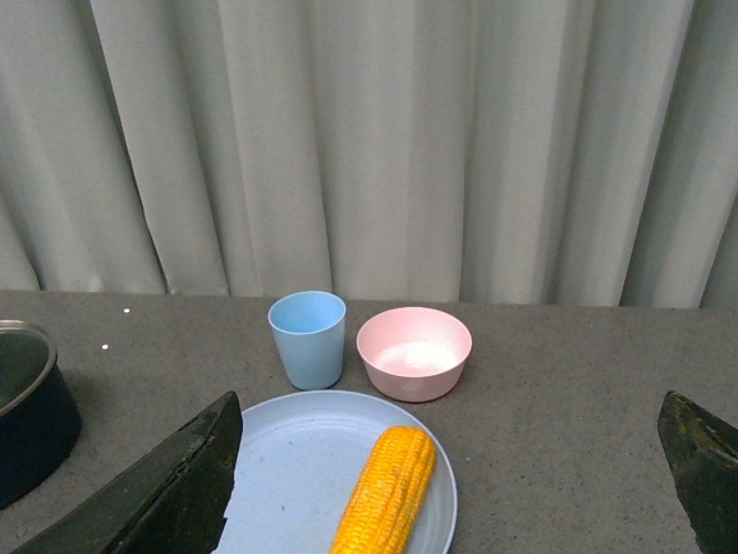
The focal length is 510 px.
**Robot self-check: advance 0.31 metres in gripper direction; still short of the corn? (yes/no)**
No

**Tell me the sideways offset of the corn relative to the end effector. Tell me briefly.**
0.018 metres left, roughly.

